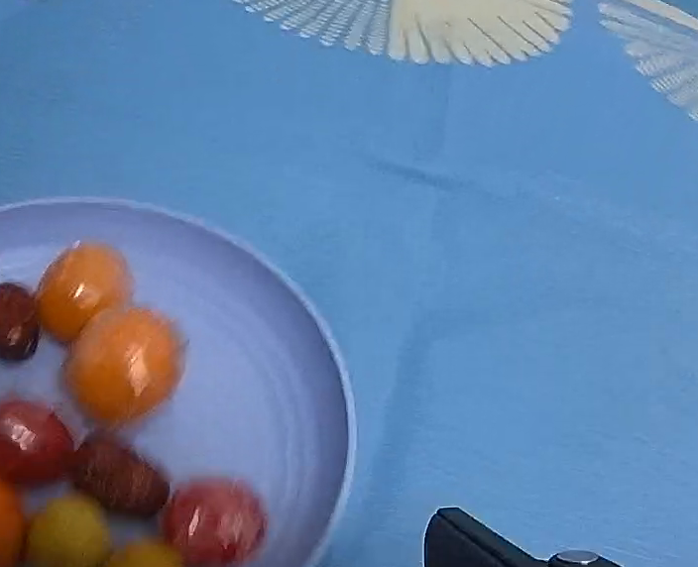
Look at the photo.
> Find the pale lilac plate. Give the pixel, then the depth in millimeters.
x=304, y=348, 261 millimeters
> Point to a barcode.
I don't see the barcode anywhere in the frame.
